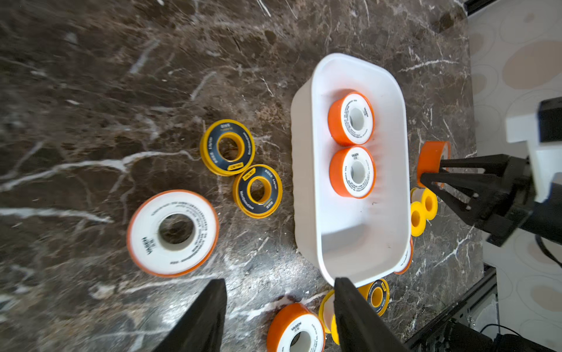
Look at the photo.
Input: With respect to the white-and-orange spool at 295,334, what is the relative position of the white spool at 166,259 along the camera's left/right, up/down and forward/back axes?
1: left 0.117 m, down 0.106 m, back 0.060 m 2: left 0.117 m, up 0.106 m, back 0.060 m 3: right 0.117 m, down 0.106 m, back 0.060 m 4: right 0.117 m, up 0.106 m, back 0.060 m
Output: 2
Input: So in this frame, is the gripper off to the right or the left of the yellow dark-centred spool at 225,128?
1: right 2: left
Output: 1
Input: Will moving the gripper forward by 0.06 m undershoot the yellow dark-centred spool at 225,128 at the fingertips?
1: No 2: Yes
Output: 2
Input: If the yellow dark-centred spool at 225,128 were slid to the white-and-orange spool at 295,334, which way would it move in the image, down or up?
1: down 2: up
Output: 1
